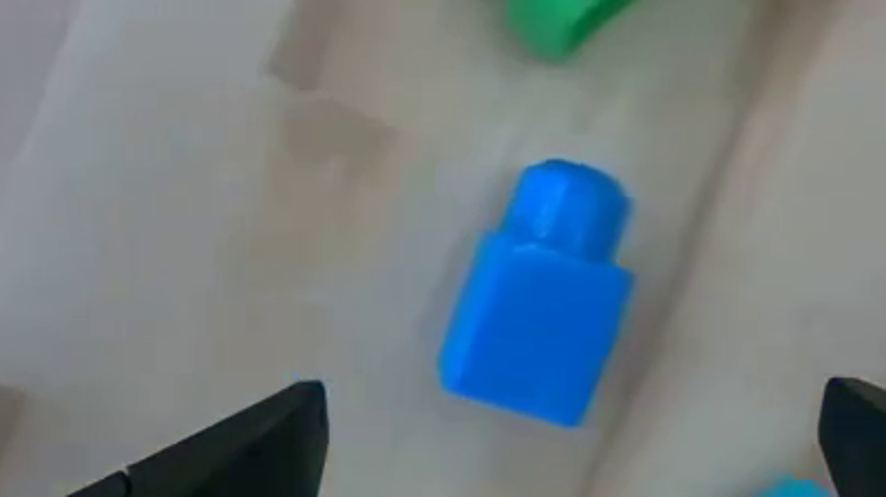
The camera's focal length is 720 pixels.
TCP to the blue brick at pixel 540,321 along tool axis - 0.050 metres
